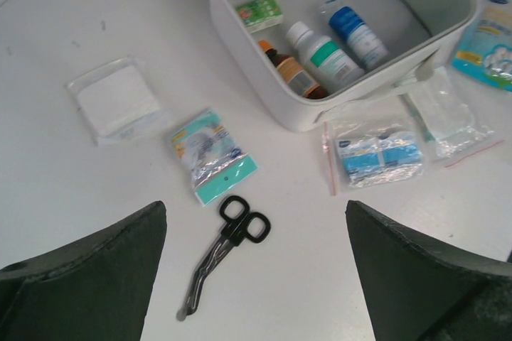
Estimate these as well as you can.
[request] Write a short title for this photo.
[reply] First-aid supplies on a white table
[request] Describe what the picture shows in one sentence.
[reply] A pair of black-handled scissors and several packaged medical-looking supplies lie on a white surface beside a pale bin holding bottles and a green box, with two dark gripper fingers at the bottom.
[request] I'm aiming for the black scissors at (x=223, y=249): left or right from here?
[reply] Left.
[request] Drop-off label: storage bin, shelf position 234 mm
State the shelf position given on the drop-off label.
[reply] 234 mm
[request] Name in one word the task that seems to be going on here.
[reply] Packing
